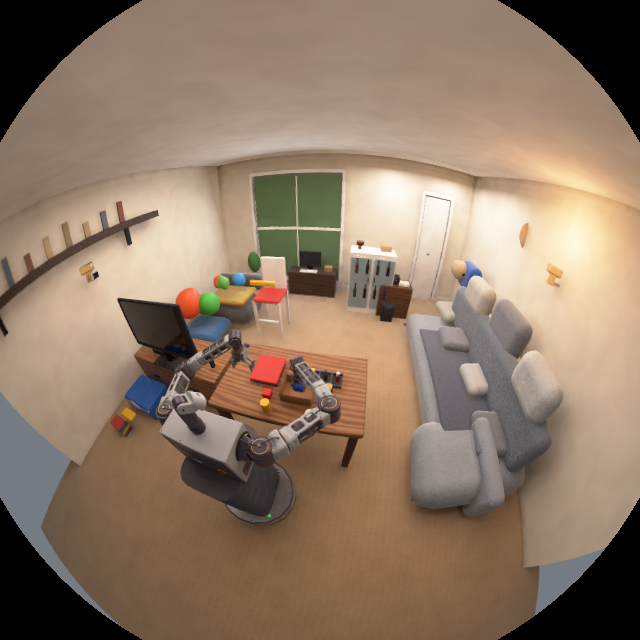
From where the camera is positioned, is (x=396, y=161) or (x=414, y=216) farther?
(x=414, y=216)

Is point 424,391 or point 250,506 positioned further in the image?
point 424,391

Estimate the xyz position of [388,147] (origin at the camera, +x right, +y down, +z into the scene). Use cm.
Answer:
(87.6, -220.6, 212.0)

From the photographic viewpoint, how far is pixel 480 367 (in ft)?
6.538

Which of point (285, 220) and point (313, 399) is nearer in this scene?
point (313, 399)

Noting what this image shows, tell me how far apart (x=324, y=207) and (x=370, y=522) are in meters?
4.347

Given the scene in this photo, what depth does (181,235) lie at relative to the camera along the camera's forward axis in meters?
2.964

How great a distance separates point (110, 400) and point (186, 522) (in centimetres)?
186.7

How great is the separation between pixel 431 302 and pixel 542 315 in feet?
8.822

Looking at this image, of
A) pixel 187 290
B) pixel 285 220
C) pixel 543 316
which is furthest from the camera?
pixel 285 220

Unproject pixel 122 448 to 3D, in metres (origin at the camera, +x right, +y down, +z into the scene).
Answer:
(-2.269, 1.476, 1.487)

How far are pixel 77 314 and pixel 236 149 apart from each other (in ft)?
9.163

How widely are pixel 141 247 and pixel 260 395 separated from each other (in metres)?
2.645

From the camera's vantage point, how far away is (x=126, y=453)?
1457 millimetres

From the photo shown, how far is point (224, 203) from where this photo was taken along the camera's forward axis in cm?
378.7

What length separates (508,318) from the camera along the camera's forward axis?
1650 mm

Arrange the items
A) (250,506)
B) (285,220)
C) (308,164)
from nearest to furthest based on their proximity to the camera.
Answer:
(250,506) < (308,164) < (285,220)

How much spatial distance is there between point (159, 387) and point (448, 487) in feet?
10.006

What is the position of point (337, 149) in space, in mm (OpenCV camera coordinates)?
(263, -2562, 2618)

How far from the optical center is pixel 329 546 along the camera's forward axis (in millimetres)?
1077

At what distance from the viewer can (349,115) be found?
43.81 inches

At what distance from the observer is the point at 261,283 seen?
2.694m

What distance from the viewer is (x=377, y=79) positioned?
21.39 inches
